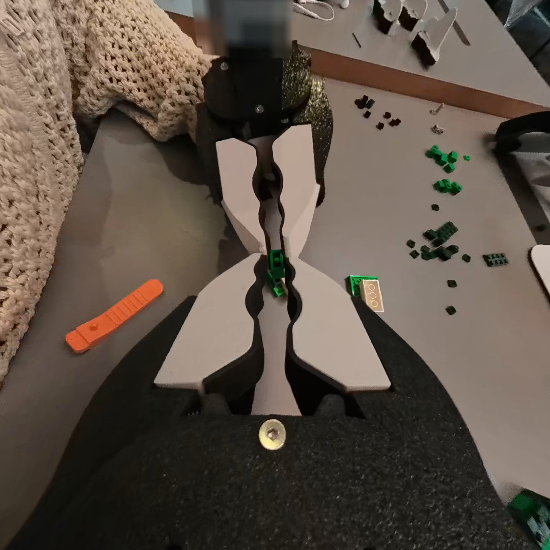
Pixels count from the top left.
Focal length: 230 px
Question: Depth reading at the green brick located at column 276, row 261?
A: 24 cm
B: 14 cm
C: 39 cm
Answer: B

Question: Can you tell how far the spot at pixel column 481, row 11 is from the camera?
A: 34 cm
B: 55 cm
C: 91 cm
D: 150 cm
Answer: B

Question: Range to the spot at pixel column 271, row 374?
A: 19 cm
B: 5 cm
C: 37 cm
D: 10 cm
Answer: A

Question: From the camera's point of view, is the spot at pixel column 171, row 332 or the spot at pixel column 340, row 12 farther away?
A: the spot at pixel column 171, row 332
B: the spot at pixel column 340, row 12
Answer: B

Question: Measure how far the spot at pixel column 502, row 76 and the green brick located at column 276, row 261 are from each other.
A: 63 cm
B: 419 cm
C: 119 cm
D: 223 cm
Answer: A

